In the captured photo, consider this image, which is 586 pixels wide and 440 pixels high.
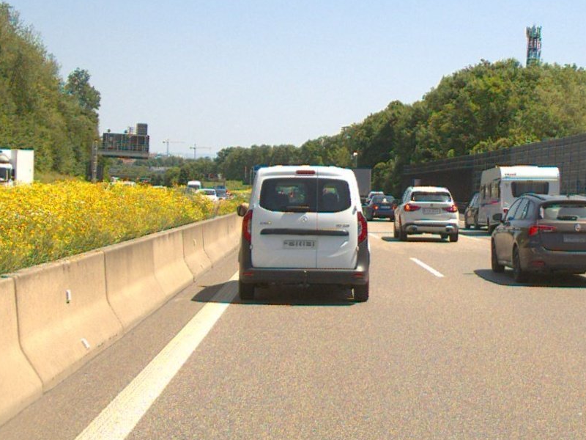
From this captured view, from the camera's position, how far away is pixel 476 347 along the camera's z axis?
38.4 feet

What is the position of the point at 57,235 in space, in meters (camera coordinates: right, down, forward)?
(-1.98, 0.13, 10.13)

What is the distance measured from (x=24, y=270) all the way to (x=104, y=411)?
5.73ft

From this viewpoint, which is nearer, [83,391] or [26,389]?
[26,389]

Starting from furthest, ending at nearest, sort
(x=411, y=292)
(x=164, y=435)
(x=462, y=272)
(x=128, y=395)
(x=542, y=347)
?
(x=462, y=272)
(x=411, y=292)
(x=542, y=347)
(x=128, y=395)
(x=164, y=435)

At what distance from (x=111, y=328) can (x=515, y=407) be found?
4.50 meters

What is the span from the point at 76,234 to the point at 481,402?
445 cm

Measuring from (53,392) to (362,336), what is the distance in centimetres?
440

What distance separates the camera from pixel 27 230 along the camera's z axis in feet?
32.0

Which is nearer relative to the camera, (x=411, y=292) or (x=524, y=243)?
(x=411, y=292)

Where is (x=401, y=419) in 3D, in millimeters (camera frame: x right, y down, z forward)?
(736, 1279, 7969)

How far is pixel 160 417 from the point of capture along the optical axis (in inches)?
316

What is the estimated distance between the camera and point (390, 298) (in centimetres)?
1693

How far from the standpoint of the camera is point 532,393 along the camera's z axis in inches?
360

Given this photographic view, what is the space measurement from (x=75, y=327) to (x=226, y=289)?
25.7 feet

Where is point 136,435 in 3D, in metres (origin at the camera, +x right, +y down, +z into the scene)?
(-0.97, 1.27, 7.46)

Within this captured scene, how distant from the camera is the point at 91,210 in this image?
1429cm

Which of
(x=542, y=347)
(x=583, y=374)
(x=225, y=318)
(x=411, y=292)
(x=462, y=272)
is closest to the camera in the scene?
(x=583, y=374)

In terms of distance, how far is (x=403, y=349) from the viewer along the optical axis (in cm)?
1141

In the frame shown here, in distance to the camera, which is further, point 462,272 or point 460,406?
point 462,272

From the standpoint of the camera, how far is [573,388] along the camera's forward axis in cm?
927

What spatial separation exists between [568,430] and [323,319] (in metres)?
6.70

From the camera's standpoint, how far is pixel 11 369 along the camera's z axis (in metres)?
8.17
